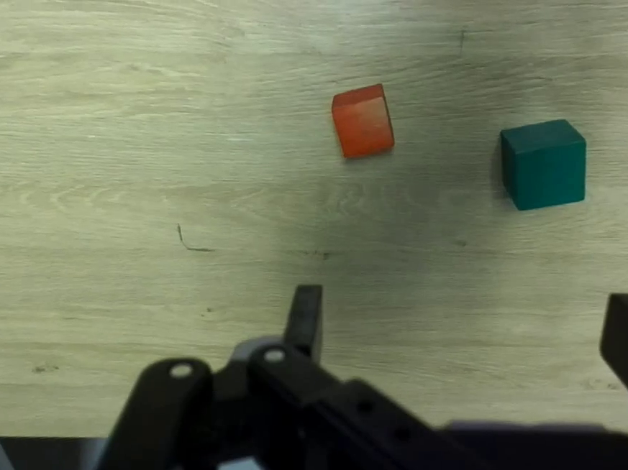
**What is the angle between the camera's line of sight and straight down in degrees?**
30

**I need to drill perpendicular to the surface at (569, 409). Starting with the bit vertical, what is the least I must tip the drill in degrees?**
0

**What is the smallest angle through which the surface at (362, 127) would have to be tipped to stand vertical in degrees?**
89

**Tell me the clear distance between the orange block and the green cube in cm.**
8

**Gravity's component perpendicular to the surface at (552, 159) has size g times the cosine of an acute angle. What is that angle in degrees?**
6

